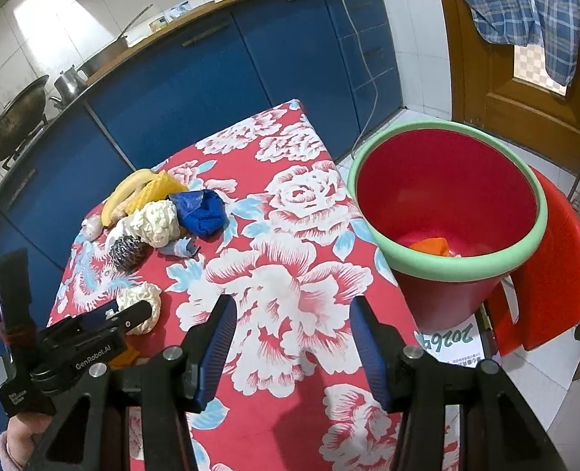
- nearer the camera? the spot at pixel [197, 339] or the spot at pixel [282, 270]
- The spot at pixel [197, 339].
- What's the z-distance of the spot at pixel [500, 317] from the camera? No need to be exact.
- 0.35 metres.
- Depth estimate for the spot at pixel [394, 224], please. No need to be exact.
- 0.45 metres.
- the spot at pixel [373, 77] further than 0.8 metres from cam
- Yes.
